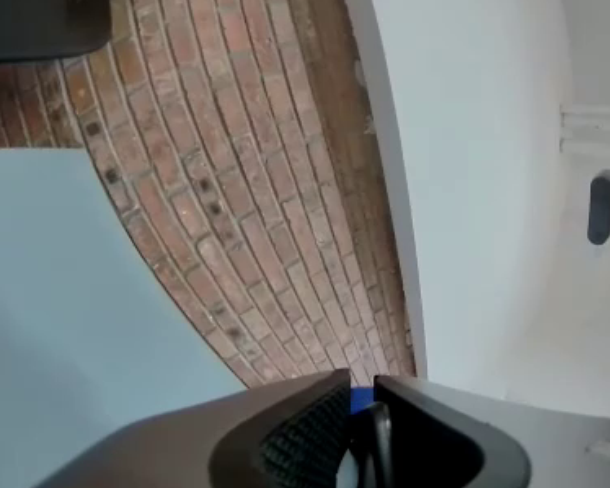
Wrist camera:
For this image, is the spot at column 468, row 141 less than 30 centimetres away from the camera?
No

